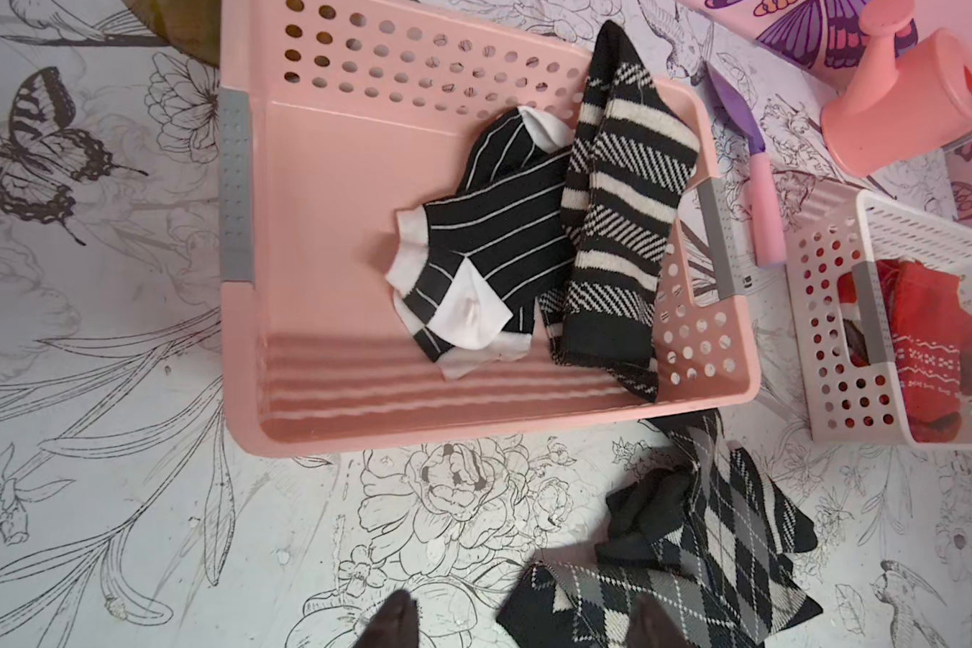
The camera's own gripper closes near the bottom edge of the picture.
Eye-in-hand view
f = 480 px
where's the pink basket at (x=320, y=257) from the tool tip, lateral vertical and depth
A: right: 119mm, then up: 3mm, then forward: 211mm B: left: 119mm, then up: 3mm, then forward: 211mm
B
Left or right of the gripper: the white basket at (x=831, y=340)?
A: right B: left
A
Forward gap along the gripper's axis between gripper tips and the white basket at (x=831, y=340)?
A: 701mm B: 325mm
B
